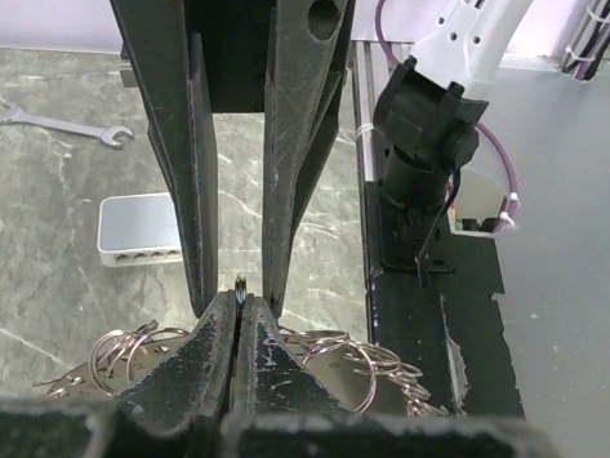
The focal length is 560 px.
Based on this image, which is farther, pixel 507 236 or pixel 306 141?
pixel 507 236

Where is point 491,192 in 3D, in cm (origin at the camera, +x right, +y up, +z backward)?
(19.6, 3.8, -60.3)

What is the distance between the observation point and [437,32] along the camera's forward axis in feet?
1.508

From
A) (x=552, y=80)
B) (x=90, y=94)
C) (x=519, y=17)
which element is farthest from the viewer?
(x=552, y=80)

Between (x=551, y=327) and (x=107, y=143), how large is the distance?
484mm

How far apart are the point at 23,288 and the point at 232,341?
446 millimetres

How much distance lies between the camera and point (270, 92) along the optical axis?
0.144 m

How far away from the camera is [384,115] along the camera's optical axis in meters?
0.495

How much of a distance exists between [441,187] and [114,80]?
421 mm

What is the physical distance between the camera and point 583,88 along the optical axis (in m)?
0.751

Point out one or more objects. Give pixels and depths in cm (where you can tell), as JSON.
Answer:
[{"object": "wrench", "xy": [63, 124], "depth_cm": 62.1}, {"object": "keyring", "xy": [237, 292]}, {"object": "pale slab", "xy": [138, 227], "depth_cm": 51.4}]

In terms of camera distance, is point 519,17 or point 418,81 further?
point 418,81

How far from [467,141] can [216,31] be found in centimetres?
35.1

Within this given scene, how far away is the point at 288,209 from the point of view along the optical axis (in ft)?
0.487

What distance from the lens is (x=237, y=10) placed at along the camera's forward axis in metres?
0.158

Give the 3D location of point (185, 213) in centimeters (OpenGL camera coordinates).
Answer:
(-3.2, 0.4, -14.7)

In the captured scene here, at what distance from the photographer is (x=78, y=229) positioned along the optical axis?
53.0cm

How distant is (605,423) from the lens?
0.451m
